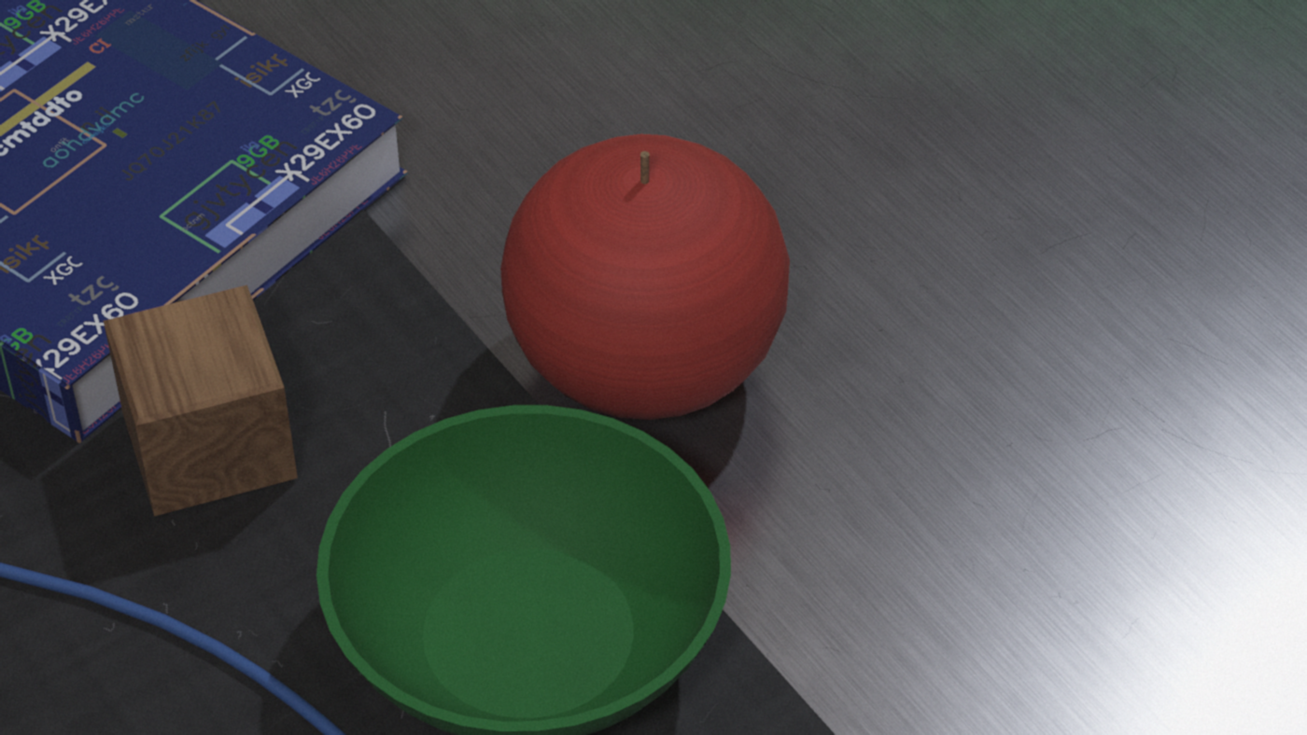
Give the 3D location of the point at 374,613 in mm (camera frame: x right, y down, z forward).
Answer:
(-75, 66, 768)

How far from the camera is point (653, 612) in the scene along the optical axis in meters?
0.777

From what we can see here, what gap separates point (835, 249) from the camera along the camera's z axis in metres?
0.882

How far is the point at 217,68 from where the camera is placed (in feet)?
2.953

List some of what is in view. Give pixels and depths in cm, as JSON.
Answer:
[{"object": "cube", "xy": [202, 399], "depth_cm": 78.3}]

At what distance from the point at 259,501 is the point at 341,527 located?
2.26 inches

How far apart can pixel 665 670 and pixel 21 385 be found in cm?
21.7

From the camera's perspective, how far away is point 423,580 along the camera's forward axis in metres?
0.785

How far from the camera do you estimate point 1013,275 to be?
87.5 centimetres

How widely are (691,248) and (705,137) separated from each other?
139 mm

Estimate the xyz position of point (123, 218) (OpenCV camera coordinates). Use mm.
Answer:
(-159, -45, 855)

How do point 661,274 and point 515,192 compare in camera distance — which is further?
point 515,192

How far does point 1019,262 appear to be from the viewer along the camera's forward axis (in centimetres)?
87.8

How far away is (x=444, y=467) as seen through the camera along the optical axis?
31.09 inches

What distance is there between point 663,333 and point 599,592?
7.4 centimetres

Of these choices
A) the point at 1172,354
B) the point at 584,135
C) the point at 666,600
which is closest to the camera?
the point at 666,600

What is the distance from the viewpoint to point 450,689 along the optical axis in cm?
76.4

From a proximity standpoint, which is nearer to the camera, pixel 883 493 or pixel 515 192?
pixel 883 493
